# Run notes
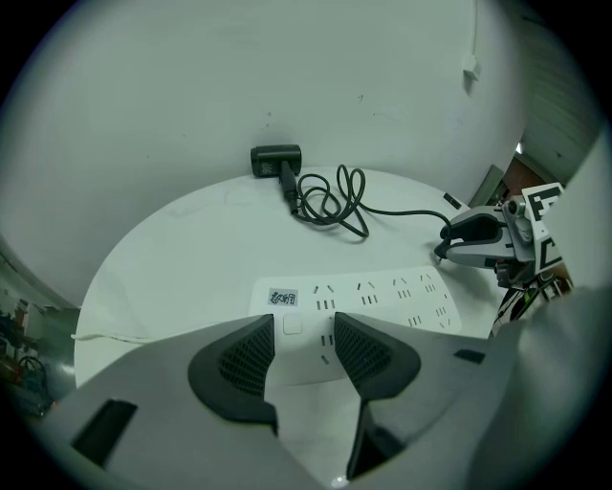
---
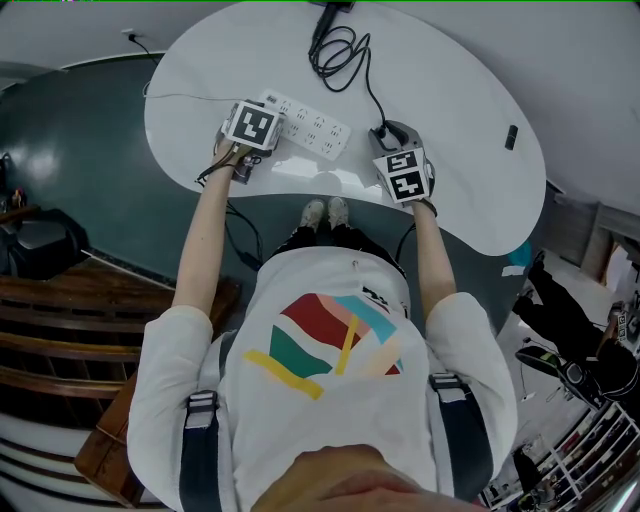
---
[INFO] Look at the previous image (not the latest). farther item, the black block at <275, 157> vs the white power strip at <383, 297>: black block
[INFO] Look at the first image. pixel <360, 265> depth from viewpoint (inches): 7.1
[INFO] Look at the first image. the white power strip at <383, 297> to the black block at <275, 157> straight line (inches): 12.7
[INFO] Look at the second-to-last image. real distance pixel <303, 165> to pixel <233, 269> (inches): 13.7
